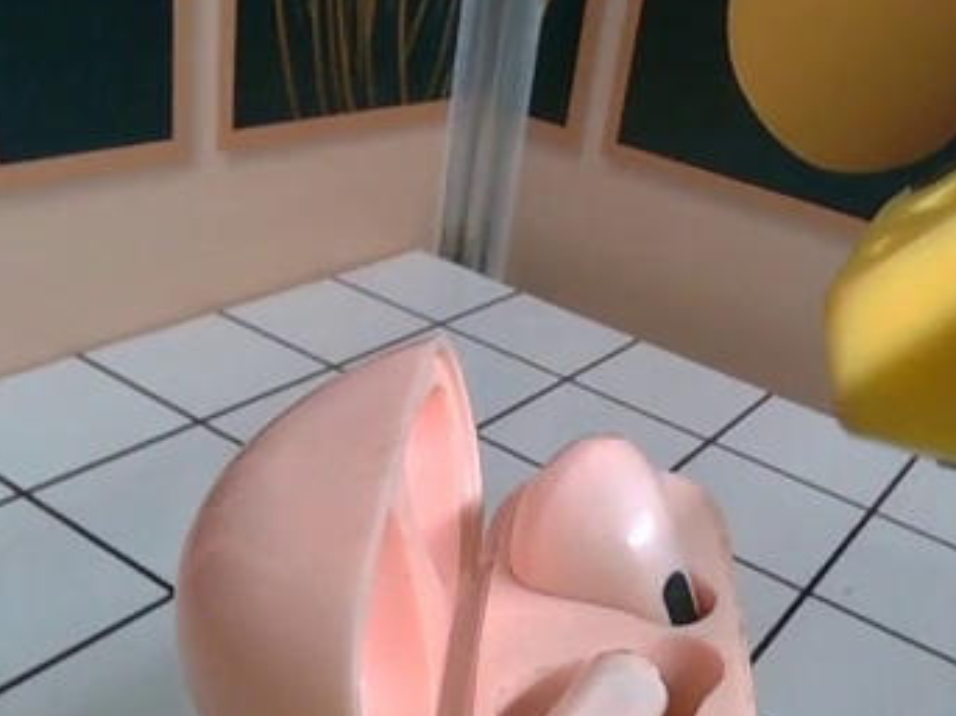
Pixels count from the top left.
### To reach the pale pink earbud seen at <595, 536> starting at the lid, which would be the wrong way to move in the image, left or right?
Left

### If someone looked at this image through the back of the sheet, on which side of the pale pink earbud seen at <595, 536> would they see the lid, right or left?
Right

